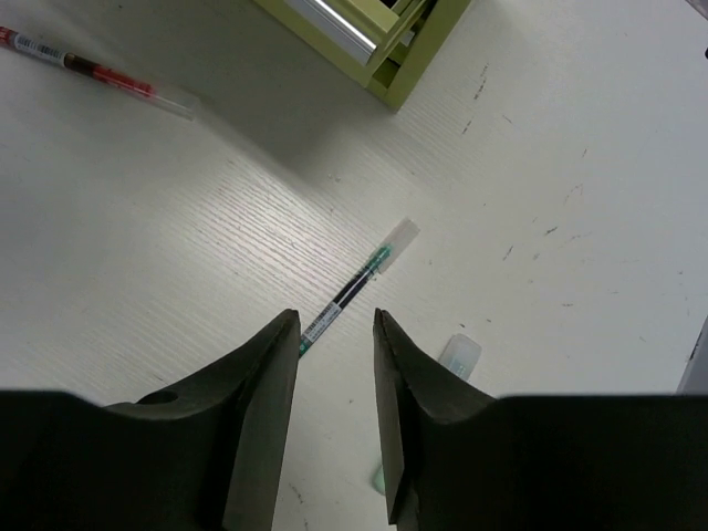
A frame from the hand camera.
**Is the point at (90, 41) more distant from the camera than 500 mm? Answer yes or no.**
No

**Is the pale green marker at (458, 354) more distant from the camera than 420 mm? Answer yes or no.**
No

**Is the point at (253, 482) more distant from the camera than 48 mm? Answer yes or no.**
Yes

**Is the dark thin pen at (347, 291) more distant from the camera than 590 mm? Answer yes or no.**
No

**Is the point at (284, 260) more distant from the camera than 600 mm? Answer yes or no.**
No

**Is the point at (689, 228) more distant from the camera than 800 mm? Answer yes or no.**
No

